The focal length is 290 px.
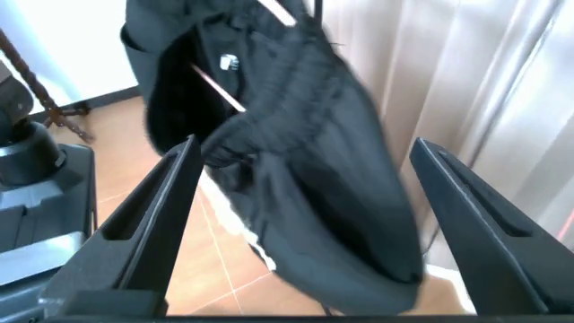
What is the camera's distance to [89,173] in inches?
19.94

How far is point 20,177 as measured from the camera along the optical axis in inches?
17.32

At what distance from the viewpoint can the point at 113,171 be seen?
5.756 ft

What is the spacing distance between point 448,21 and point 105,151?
2.011 meters

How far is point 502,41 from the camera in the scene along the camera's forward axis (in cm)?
74.2

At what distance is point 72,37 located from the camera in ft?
6.751

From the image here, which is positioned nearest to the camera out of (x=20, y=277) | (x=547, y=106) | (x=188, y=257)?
(x=20, y=277)

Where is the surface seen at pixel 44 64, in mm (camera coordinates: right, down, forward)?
(-1749, -724, 2064)

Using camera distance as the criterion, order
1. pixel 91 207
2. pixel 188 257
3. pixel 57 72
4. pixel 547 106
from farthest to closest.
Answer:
pixel 57 72 → pixel 188 257 → pixel 547 106 → pixel 91 207

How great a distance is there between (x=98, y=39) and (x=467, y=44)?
2398mm

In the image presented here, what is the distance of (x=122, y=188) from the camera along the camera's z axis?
164.6 centimetres

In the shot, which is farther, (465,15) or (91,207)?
(465,15)

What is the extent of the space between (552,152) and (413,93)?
18.63 inches

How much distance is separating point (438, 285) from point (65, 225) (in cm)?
137.7

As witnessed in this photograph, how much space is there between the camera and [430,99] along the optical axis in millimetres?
1021

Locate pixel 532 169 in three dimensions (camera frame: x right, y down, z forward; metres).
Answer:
(0.700, 0.015, 0.806)

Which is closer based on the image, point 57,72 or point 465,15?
point 465,15

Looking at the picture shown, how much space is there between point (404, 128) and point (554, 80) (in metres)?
0.554

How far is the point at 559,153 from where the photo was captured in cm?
72.4

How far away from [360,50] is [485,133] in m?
0.637

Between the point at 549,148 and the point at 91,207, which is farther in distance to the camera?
the point at 549,148

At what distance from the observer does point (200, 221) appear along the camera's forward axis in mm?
1524

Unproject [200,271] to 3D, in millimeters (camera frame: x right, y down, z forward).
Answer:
(-386, 492, 1316)
